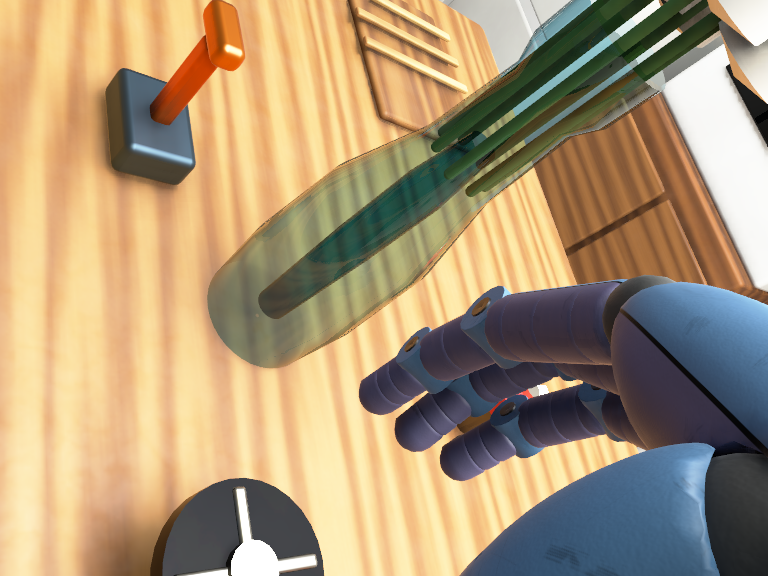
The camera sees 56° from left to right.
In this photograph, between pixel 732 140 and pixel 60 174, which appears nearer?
pixel 60 174

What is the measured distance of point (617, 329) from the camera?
12.2 centimetres

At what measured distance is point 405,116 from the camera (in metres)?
0.991

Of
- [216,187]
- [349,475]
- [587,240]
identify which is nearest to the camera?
[349,475]

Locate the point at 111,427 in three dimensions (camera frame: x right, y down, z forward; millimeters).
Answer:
(-201, 103, 527)

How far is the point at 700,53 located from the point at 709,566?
7.452ft

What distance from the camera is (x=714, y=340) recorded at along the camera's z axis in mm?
100

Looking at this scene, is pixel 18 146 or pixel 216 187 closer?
pixel 18 146

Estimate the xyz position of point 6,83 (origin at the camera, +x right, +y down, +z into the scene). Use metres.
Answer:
(-0.316, -0.171, 0.598)

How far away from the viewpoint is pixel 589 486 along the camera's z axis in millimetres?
88

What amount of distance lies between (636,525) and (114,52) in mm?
728

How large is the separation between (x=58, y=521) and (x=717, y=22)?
0.502m

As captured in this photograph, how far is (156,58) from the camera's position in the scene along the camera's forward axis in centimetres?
73.2

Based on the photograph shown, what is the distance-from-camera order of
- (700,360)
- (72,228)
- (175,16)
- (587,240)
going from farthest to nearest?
(587,240), (175,16), (72,228), (700,360)

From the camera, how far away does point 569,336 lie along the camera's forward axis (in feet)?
0.482

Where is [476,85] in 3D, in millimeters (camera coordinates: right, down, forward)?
(160, -350, 1234)

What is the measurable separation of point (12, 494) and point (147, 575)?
10.6 centimetres

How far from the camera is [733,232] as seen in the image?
175.3cm

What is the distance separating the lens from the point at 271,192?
2.489 feet

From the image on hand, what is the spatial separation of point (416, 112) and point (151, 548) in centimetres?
70.3

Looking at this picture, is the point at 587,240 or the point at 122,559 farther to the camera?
the point at 587,240

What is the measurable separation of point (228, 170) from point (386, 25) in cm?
44.7

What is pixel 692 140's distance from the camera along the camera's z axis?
185.8 cm
